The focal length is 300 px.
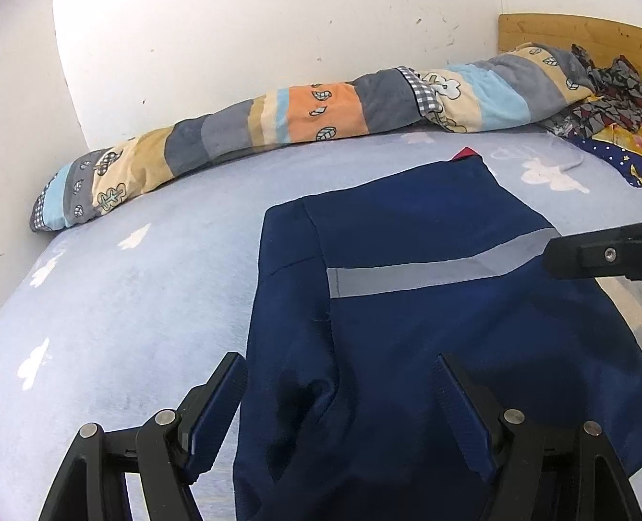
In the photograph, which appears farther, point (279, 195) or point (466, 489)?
point (279, 195)

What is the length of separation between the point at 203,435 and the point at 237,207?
16.55 inches

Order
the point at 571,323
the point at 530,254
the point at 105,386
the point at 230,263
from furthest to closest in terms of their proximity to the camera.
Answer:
the point at 230,263 > the point at 105,386 > the point at 530,254 > the point at 571,323

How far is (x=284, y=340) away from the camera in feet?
0.52

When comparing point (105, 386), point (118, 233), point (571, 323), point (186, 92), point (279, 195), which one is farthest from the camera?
point (186, 92)

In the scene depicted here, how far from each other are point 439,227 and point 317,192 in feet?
0.81

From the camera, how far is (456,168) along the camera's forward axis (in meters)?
0.28

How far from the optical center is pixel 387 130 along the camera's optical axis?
0.61 metres

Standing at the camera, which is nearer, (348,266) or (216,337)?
(348,266)

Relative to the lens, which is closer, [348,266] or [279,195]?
[348,266]

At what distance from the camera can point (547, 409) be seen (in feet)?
0.34

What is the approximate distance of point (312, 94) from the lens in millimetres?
619

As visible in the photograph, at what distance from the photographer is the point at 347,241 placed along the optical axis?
0.22 meters

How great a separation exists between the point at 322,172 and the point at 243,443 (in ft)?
1.44

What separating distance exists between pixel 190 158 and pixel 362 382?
0.67 m

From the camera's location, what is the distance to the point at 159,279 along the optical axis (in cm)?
33.9

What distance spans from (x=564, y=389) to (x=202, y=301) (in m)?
0.31

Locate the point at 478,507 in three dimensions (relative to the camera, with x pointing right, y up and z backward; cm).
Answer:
(6.9, -11.0, -8.3)

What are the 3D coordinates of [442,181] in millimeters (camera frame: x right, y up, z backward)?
(118, 80, -269)

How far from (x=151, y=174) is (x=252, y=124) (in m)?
0.29

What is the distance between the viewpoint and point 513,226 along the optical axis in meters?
0.21

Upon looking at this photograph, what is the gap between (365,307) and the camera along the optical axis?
17.5 cm

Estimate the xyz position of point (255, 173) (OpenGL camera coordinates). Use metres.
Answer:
(-0.131, 0.174, -0.564)
